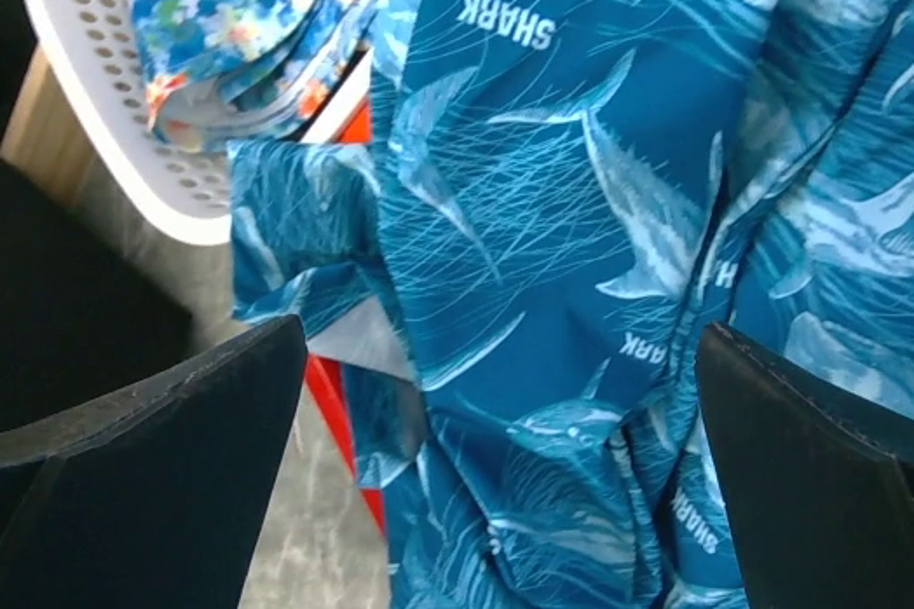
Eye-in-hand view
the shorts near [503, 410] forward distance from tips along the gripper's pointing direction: 2.0cm.
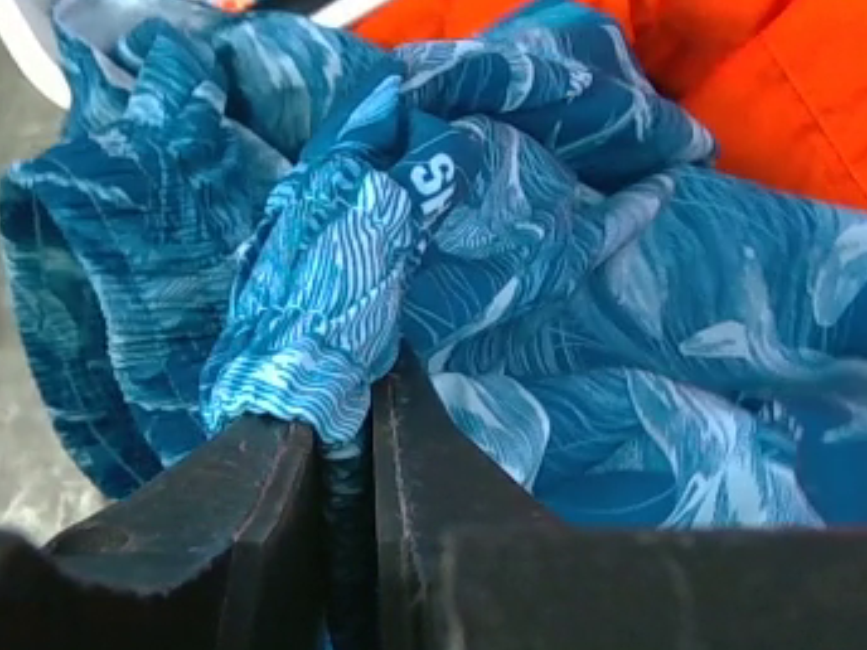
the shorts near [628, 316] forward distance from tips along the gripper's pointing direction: 2.8cm.
